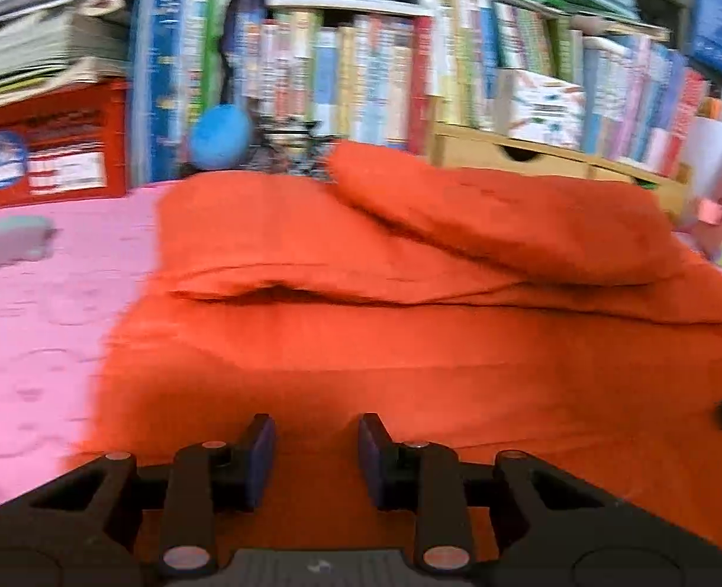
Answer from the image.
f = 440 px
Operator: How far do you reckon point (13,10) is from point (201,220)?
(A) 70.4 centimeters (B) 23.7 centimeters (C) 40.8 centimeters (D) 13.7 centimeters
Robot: (C)
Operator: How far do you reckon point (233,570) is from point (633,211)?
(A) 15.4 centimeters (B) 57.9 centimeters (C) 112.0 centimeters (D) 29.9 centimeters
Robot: (D)
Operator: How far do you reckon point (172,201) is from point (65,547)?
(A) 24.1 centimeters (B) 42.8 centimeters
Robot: (A)
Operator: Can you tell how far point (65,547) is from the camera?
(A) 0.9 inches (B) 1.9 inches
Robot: (B)
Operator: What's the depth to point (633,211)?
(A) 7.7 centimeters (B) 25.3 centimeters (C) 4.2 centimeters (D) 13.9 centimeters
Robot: (B)
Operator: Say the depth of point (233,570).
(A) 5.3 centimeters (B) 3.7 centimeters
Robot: (A)
